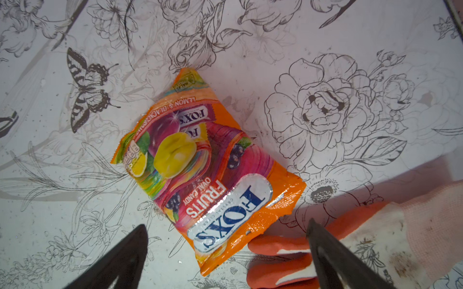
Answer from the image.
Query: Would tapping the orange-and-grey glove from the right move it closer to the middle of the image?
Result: yes
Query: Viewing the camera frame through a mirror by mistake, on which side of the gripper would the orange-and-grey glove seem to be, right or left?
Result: left
